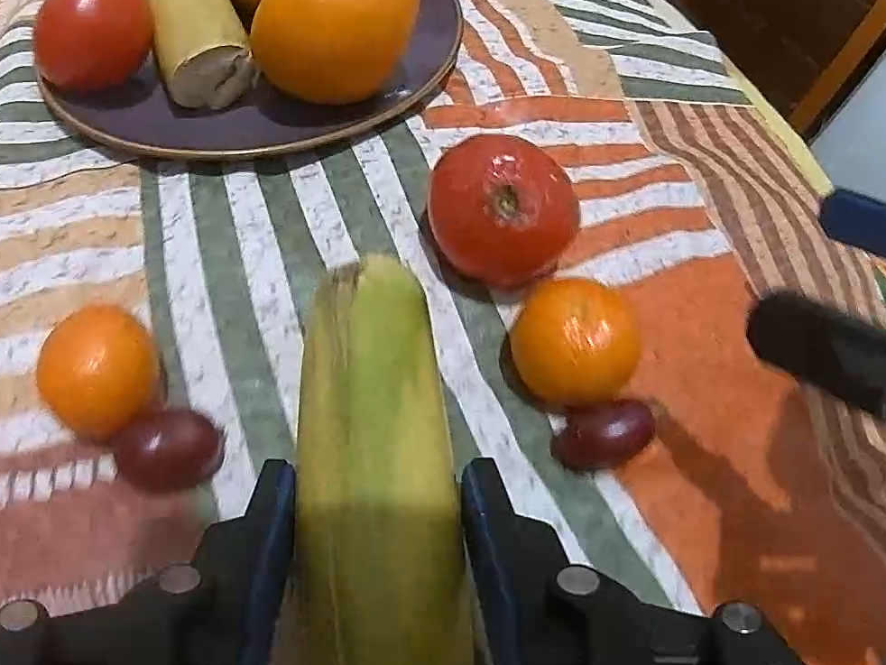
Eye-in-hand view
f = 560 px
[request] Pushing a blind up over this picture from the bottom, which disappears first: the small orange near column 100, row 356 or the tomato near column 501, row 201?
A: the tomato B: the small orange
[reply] B
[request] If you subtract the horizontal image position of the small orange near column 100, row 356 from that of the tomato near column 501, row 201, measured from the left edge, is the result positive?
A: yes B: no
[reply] A
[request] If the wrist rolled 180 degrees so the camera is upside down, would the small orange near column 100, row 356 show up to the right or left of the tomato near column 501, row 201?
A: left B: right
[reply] B
